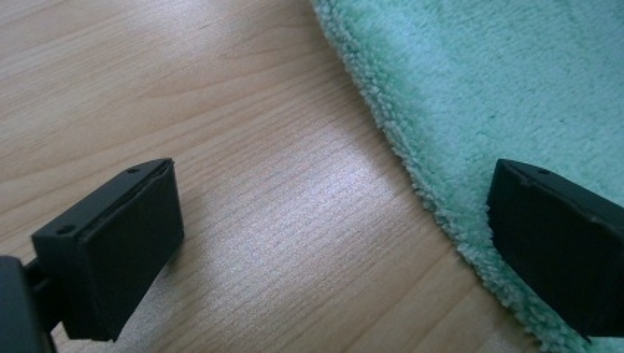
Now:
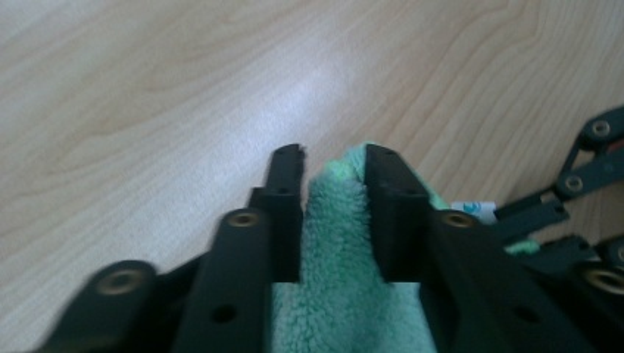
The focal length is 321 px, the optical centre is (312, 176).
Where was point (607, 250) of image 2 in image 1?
moved
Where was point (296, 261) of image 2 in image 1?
moved
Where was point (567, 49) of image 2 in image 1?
out of view
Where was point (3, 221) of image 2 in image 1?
[262, 43]
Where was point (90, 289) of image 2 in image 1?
on the gripper
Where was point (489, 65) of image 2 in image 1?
out of view
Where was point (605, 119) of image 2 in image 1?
moved
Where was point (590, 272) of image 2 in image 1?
on the gripper
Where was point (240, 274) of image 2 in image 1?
on the gripper
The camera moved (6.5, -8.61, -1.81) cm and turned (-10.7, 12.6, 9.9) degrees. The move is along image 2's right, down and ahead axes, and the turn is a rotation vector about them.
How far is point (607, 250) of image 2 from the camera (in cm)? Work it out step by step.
Match in image 1: it moved, so can't triangulate
Estimated depth ≈ 9.9 cm
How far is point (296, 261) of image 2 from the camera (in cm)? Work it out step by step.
Match in image 1: it moved, so can't triangulate
Estimated depth ≈ 8.5 cm
